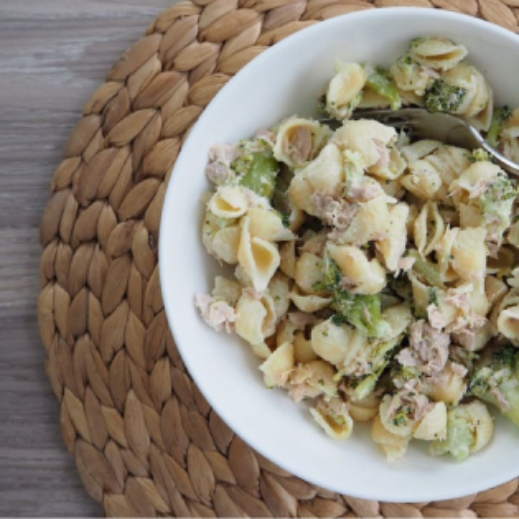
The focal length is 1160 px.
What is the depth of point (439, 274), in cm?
41.6
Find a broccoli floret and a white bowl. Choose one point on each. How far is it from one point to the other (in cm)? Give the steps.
Broccoli floret: at (511, 386), depth ~ 42.5 cm
White bowl: at (299, 93), depth ~ 42.6 cm
Gap in the image plane ~ 13.3 cm
Depth gap = 42.6 - 42.5 = 0.1 cm
Straight-line distance = sqrt(gap in the image plane**2 + depth gap**2) = sqrt(13.3**2 + 0.1**2) = 13.3 cm
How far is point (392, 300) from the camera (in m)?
0.429
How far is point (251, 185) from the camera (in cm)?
41.8
